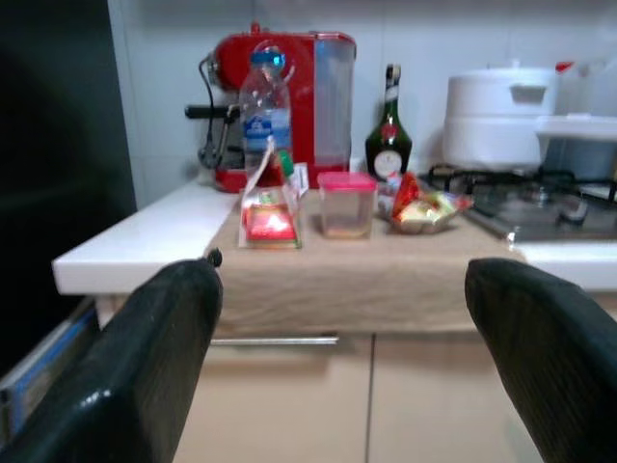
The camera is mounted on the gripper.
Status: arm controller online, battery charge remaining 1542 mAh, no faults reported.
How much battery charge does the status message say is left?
The status message says 1542 mAh is left.
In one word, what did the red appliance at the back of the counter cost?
Unknown
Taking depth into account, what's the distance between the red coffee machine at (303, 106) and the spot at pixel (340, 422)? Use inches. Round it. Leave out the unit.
19
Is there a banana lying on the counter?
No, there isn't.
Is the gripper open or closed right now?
The gripper is open.
